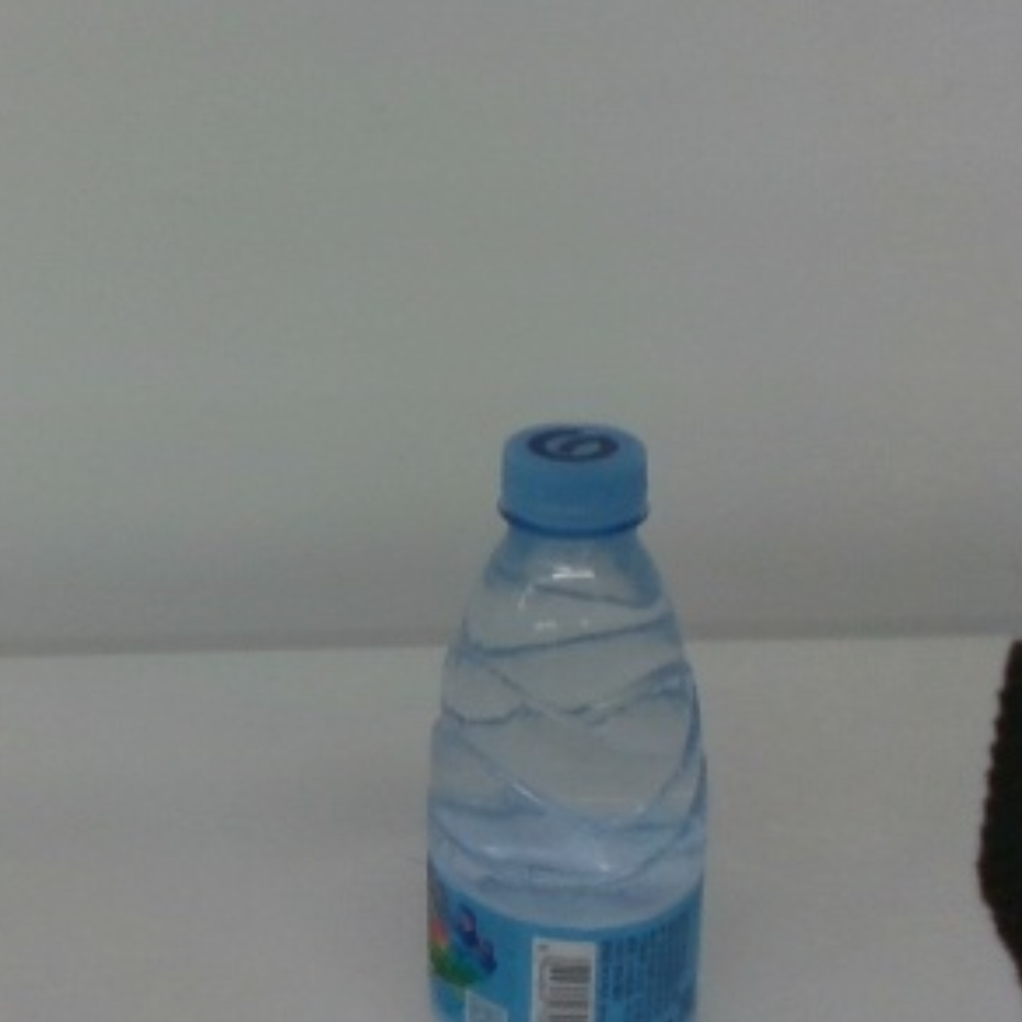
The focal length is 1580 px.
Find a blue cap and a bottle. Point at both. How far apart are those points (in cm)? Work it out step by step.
Blue cap: at (575, 467), depth ≈ 32.2 cm
Bottle: at (568, 733), depth ≈ 33.3 cm
Gap across the image ≈ 5.6 cm
Depth gap = 33.3 - 32.2 = 1.1 cm
Distance = √(gap across the image² + depth gap²) = √(5.6² + 1.1²) = 5.7 cm
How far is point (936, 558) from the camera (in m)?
0.652
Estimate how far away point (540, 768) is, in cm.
33.5
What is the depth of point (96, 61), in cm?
58.9
